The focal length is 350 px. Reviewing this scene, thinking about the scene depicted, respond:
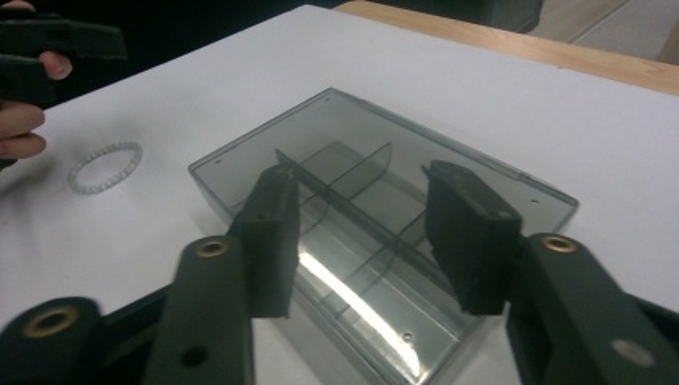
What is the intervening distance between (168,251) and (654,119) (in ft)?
1.23

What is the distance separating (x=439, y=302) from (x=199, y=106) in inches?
12.36

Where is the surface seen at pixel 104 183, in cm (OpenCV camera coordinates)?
(-20.0, -0.7, 29.6)

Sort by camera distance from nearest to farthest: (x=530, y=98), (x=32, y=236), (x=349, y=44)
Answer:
1. (x=32, y=236)
2. (x=530, y=98)
3. (x=349, y=44)

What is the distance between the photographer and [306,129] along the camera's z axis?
0.881 ft

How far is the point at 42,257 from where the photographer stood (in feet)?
0.81

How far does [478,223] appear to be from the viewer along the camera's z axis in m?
0.08

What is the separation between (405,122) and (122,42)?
24.1cm

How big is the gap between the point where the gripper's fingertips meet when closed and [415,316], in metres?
0.10

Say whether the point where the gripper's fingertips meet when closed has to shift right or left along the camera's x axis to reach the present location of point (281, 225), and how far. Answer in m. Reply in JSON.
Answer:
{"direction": "left", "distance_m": 0.022}

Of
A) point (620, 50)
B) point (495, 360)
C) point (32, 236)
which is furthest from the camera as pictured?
point (620, 50)

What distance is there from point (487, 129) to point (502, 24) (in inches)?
61.06

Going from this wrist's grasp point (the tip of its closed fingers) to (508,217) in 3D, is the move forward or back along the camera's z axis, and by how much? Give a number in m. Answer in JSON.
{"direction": "back", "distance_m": 0.038}

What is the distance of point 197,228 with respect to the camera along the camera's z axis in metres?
0.25

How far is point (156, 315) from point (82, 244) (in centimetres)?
23.5

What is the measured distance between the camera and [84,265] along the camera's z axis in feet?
0.78

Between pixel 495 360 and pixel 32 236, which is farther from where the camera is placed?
pixel 32 236

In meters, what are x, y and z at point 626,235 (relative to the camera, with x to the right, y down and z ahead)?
(0.168, 0.025, 0.201)

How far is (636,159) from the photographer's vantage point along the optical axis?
0.24 metres

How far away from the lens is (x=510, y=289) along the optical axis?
7.8 cm

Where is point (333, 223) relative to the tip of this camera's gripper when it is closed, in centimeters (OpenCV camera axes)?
(-1.2, 1.4, 11.7)

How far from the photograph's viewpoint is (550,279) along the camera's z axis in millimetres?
61

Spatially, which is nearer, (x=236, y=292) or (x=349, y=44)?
(x=236, y=292)

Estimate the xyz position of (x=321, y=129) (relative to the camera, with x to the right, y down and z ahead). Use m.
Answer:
(-0.014, -0.050, 0.279)

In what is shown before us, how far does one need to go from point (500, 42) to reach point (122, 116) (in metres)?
0.45

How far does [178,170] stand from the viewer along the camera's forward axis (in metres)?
0.30

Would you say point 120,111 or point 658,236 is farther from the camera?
point 120,111
